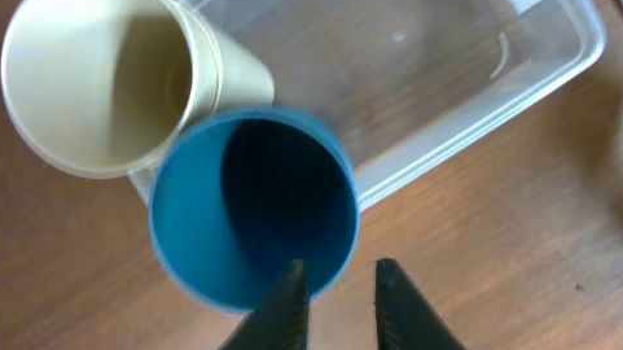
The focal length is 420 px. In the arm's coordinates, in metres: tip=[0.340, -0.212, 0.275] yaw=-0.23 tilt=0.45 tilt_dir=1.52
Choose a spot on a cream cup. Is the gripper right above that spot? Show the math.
Cream cup: at (100, 68)
Going straight down, the gripper lands at: (371, 164)
Gap right in the image ≈ -0.141 m
Gap up in the image ≈ 0.063 m
Image right, in the arm's axes = (cos(yaw), sin(yaw)) = (cos(-0.23), sin(-0.23)) = (0.974, -0.228)
Image up, in the arm's axes = (-sin(yaw), cos(yaw)) = (0.228, 0.974)
Move = gap right · image right + gap up · image up = -0.141 · (0.974, -0.228) + 0.063 · (0.228, 0.974) = (-0.123, 0.094) m
Goal = tip + move = (0.340, -0.212) + (-0.123, 0.094) = (0.217, -0.118) m
Length of the move = √((-0.123)² + 0.094²) = 0.155 m
Lined up (within 0.02 m)? 0.155 ≥ 0.02, so no
